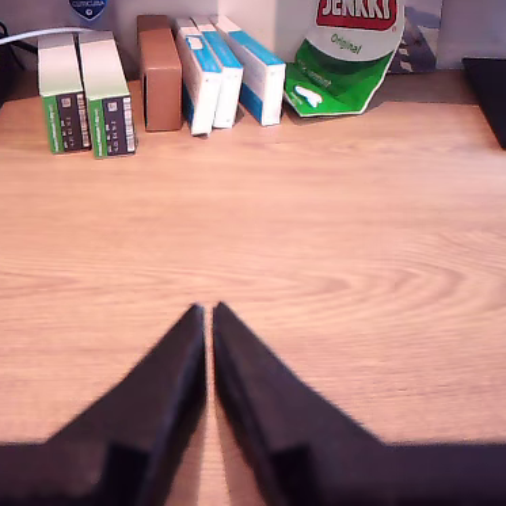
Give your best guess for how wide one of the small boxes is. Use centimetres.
3.1 centimeters
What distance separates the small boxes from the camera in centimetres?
48.1 centimeters
